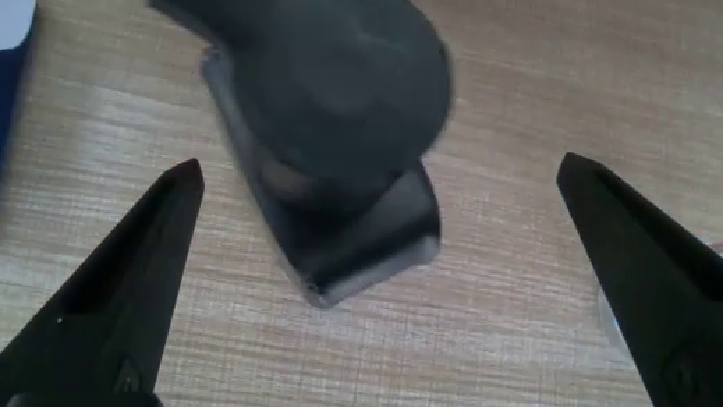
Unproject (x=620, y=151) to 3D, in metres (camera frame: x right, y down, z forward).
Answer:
(0.129, -0.026, 0.229)

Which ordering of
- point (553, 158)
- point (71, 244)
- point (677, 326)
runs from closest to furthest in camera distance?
point (677, 326), point (71, 244), point (553, 158)

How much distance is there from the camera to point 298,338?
177 millimetres

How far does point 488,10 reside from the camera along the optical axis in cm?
22.5

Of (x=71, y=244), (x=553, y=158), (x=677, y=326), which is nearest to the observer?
(x=677, y=326)

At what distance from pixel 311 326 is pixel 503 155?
118 mm

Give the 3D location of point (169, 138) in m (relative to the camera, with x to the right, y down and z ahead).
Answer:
(-0.079, -0.027, 0.181)

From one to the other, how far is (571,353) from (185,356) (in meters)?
0.164

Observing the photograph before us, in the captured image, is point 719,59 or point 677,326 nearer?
point 677,326

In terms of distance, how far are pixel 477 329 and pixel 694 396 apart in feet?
0.408

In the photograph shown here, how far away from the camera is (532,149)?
219 mm

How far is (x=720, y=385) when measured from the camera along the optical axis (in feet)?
0.228

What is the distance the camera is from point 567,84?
0.749 ft

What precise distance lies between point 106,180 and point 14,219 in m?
0.035

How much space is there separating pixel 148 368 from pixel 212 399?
0.316 ft

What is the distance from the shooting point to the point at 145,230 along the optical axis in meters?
0.086

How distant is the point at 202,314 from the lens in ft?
0.558

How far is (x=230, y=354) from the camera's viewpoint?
0.170 m

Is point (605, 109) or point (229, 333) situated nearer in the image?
point (229, 333)

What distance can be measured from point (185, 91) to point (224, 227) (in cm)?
6.1

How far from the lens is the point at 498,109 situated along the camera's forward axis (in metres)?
0.218

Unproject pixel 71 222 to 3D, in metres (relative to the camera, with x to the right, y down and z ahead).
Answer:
(-0.112, 0.007, 0.168)

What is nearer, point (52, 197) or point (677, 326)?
point (677, 326)
